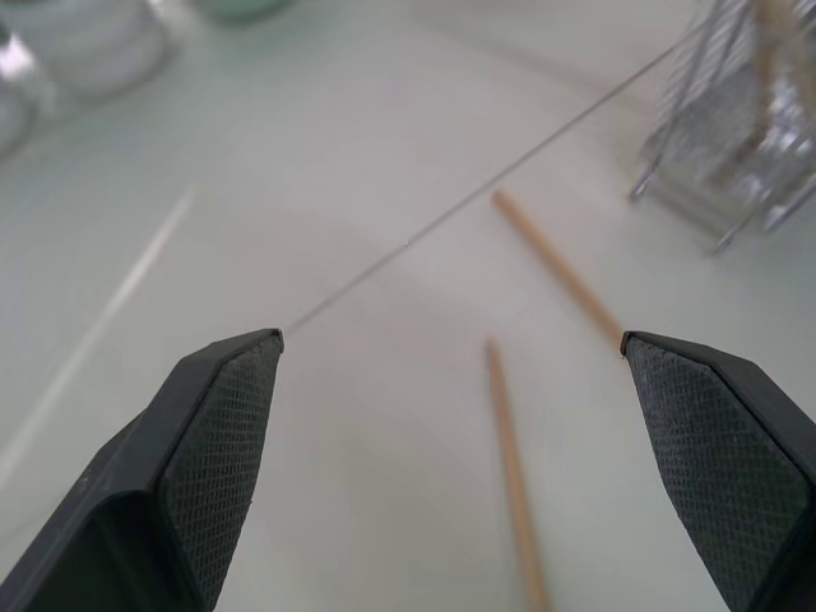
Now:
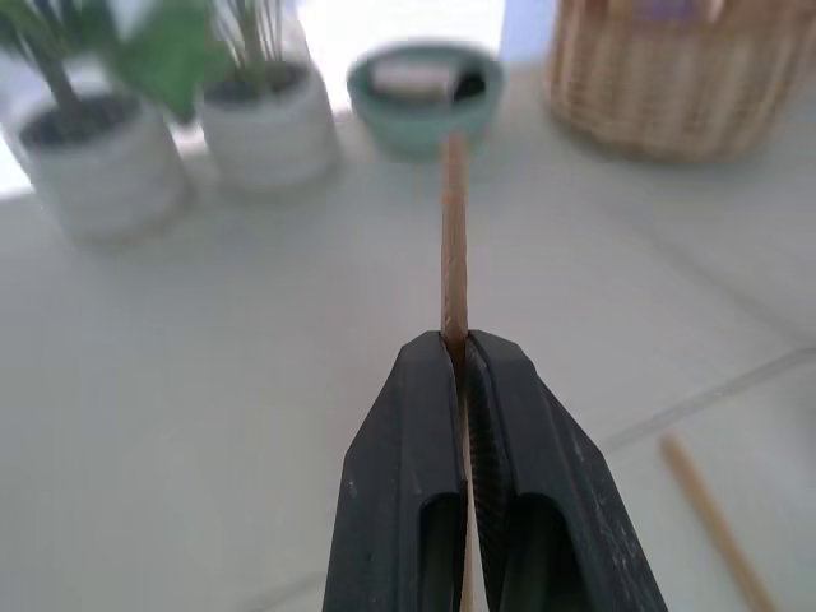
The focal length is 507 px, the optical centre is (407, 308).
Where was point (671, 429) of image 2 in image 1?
[501, 184]
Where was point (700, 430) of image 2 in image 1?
[524, 178]
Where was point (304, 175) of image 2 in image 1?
[138, 65]
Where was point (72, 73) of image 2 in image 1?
out of view
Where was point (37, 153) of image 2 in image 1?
out of view
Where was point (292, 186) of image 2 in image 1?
[131, 80]
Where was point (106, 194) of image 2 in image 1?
out of view
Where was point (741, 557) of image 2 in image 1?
[560, 258]
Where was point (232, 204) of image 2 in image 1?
[79, 115]
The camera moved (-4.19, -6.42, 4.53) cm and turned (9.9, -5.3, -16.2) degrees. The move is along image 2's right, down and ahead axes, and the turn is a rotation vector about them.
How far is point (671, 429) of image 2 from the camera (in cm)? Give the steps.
Match in image 1: (501, 184)
Lens distortion: small
With the camera's turn undone = (501, 184) rotated by (-9.9, 5.3, 16.2) degrees = (566, 309)
Disparity in y = 309 − 429 = -120 px
Pixels from centre = 309 − 308 = 1 px
Depth = (focal length × move down − pixels from centre × move ahead) ÷ disparity = (507 × (-6.42) − 1 × 4.53) ÷ (-120) = (-3254.94 − 4.53) ÷ (-120) = -3259.47 ÷ (-120) = 27.2 cm
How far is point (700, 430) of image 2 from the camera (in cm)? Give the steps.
Match in image 1: (524, 178)
Lens distortion: small
With the camera's turn undone = (524, 178) rotated by (-9.9, 5.3, 16.2) degrees = (591, 309)
Disparity in y = 309 − 430 = -121 px
Pixels from centre = 309 − 308 = 1 px
Depth = (focal length × move down − pixels from centre × move ahead) ÷ disparity = (507 × (-6.42) − 1 × 4.53) ÷ (-121) = (-3254.94 − 4.53) ÷ (-121) = -3259.47 ÷ (-121) = 26.9 cm
